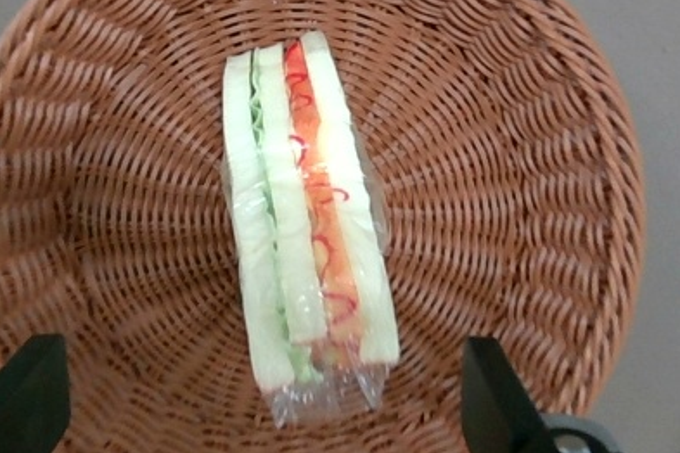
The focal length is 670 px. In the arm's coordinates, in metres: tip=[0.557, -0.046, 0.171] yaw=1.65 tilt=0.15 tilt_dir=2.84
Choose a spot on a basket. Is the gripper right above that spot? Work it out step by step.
Basket: at (108, 56)
Where the gripper would land: (272, 287)
Offset right in the picture ≈ -0.074 m
Offset up in the picture ≈ 0.085 m
Picture right, in the arm's axes = (cos(yaw), sin(yaw)) = (cos(1.65), sin(1.65)) = (-0.079, 0.997)
Picture up, in the arm's axes = (-sin(yaw), cos(yaw)) = (-0.997, -0.079)
Move = offset right × picture right + offset up × picture up = -0.074 × (-0.079, 0.997) + 0.085 × (-0.997, -0.079) = (-0.079, -0.080) m
Target = tip + move = (0.557, -0.046) + (-0.079, -0.080) = (0.478, -0.126) m
Distance to move = √((-0.079)² + (-0.080)²) = 0.112 m
Lined up (within 0.02 m)? 0.112 ≥ 0.02, so no
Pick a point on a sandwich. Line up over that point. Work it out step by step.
Sandwich: at (307, 211)
Where the gripper would land: (272, 287)
Offset right in the picture ≈ 0.013 m
Offset up in the picture ≈ 0.023 m
Picture right, in the arm's axes = (cos(yaw), sin(yaw)) = (cos(1.65), sin(1.65)) = (-0.079, 0.997)
Picture up, in the arm's axes = (-sin(yaw), cos(yaw)) = (-0.997, -0.079)
Move = offset right × picture right + offset up × picture up = 0.013 × (-0.079, 0.997) + 0.023 × (-0.997, -0.079) = (-0.024, 0.011) m
Target = tip + move = (0.557, -0.046) + (-0.024, 0.011) = (0.533, -0.035) m
Distance to move = √((-0.024)² + 0.011²) = 0.026 m
Lined up already (within 0.02 m)? 0.026 ≥ 0.02, so no
